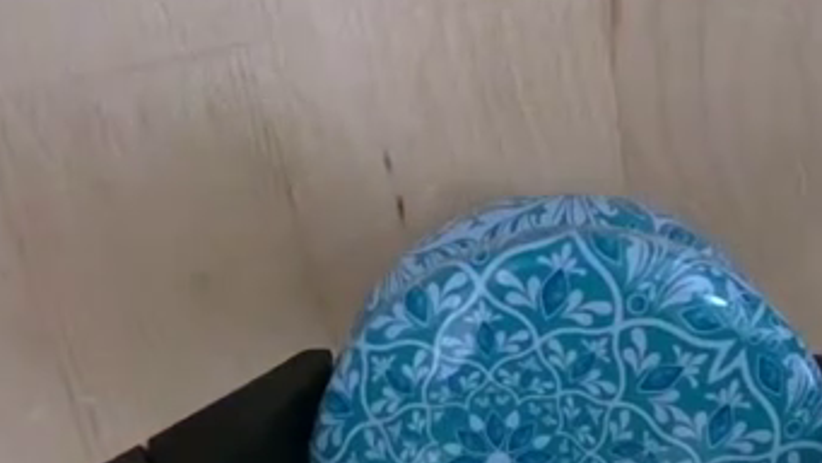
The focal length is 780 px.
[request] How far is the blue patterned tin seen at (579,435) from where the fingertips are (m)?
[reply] 0.025 m
